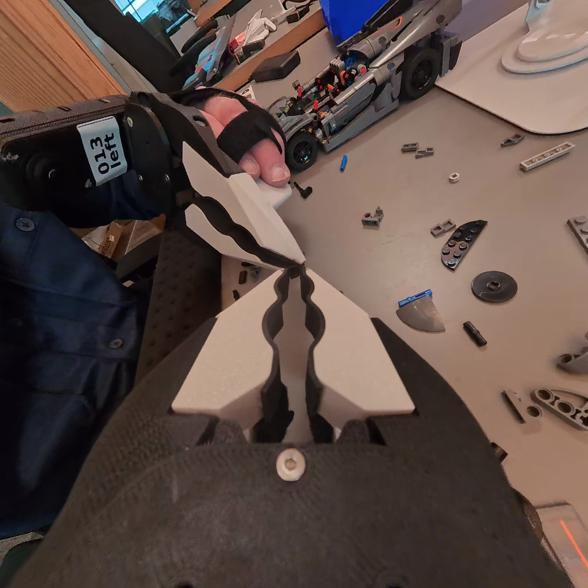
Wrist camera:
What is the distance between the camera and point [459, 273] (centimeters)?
18.1 cm.
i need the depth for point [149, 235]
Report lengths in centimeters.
221.0 cm.
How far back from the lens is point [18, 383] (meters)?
0.244 m.
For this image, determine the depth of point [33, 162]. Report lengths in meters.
0.134 m.
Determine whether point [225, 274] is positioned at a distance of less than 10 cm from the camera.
No.
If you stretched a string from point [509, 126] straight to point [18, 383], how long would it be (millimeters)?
528 mm.
